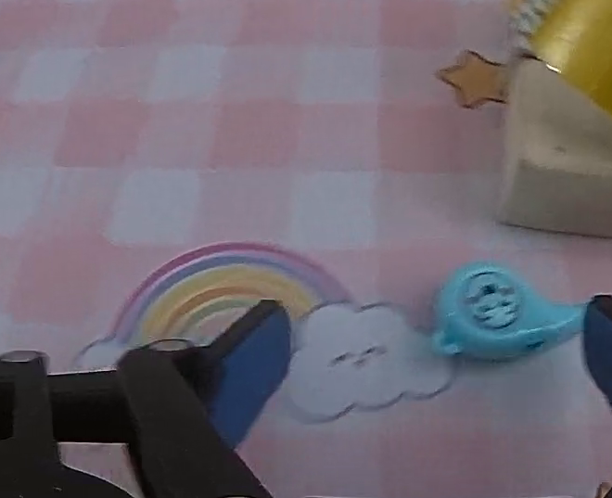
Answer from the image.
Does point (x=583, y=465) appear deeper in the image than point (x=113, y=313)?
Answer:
nope
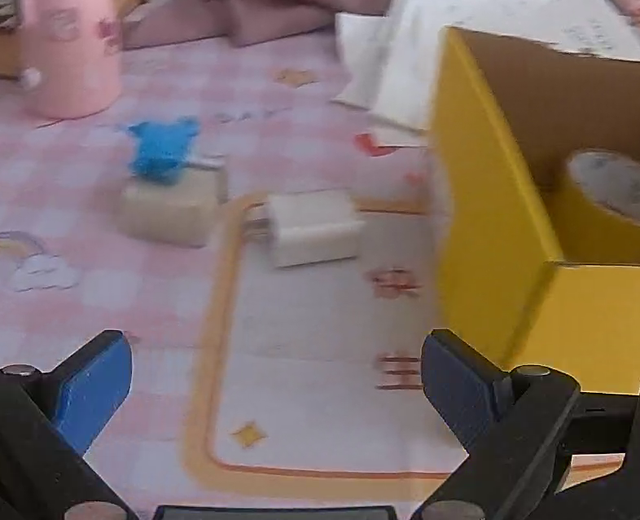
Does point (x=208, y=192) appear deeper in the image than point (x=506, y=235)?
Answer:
yep
